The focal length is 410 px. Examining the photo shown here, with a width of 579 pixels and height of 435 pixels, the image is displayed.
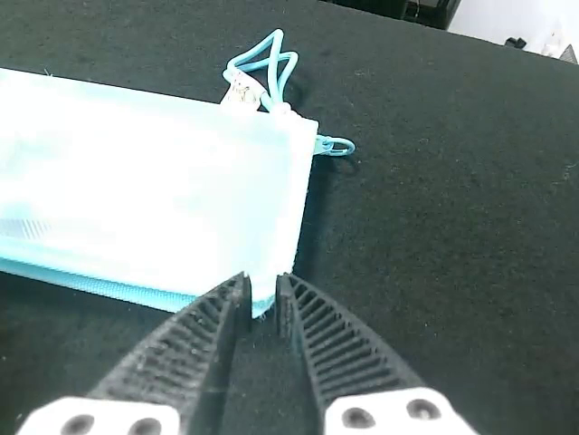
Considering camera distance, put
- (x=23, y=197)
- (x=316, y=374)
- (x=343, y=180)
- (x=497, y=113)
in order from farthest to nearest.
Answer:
(x=497, y=113) → (x=343, y=180) → (x=23, y=197) → (x=316, y=374)

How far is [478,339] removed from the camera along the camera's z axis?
0.649ft

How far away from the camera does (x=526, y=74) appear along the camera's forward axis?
1.117 ft

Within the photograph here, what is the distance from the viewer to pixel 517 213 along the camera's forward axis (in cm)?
24.7

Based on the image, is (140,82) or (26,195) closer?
(26,195)

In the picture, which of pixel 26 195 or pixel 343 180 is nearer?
pixel 26 195

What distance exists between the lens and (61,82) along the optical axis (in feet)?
0.815

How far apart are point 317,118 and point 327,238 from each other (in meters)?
0.098

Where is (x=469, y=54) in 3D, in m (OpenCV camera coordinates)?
(0.146, -0.139, 0.349)

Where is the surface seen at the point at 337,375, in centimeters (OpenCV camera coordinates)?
(0.8, 3.4, 8.9)

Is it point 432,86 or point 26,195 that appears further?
point 432,86

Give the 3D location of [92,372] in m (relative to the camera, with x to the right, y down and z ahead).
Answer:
(-0.087, 0.065, 0.172)

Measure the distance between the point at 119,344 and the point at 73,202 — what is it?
0.077 m

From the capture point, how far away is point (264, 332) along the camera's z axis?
7.40 inches

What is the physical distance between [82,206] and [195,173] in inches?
2.27

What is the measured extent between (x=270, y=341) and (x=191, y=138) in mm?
122

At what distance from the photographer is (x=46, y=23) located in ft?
1.036

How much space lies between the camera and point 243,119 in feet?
0.777

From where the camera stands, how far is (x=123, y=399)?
7.9 cm

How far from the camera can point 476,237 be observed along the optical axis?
9.18 inches

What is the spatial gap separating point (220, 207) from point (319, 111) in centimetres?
11.5

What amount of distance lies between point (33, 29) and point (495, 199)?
354 mm

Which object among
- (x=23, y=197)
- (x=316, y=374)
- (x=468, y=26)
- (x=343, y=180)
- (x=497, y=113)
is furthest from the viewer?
(x=468, y=26)
